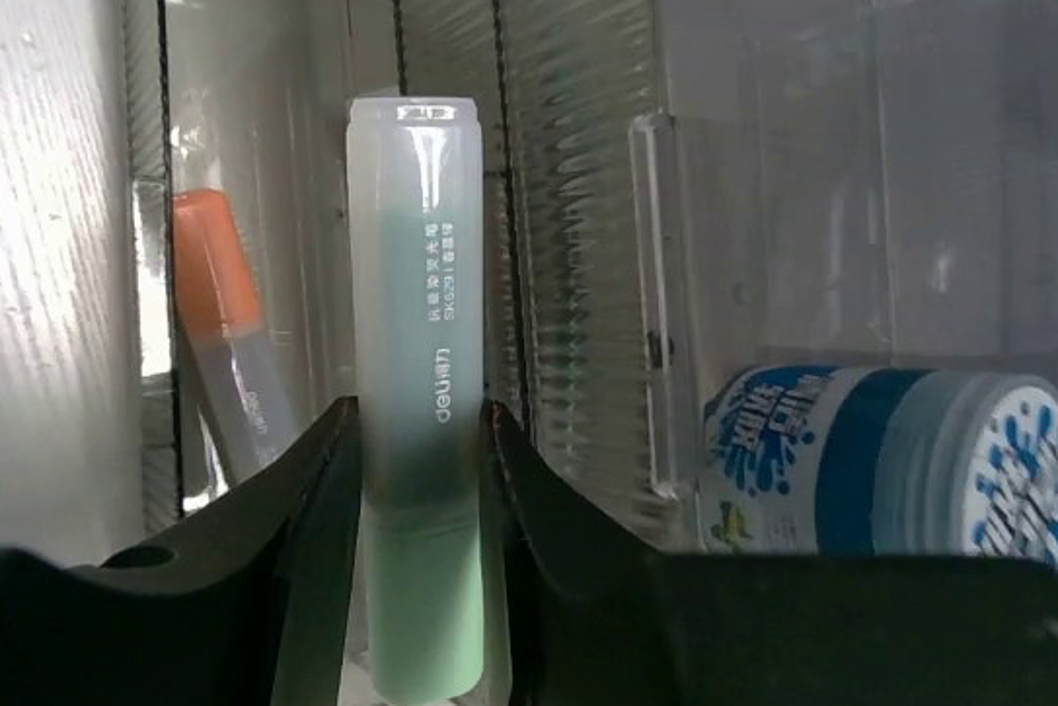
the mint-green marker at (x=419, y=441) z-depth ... 13.8 cm.
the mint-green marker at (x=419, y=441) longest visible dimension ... 11.4 cm.
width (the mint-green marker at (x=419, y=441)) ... 2.3 cm.
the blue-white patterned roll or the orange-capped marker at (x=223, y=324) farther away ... The orange-capped marker.
